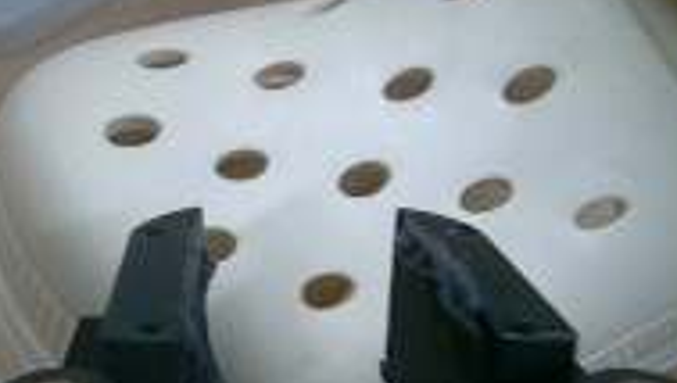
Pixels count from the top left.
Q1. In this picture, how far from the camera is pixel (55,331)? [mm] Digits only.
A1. 137

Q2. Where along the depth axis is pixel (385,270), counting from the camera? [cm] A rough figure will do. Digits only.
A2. 14

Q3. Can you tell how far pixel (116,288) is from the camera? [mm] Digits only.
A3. 83

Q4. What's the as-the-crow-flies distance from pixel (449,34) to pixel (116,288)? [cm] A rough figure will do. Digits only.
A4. 11

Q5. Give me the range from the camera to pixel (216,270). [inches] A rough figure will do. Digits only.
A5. 5

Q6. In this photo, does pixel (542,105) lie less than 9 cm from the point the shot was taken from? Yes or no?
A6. No

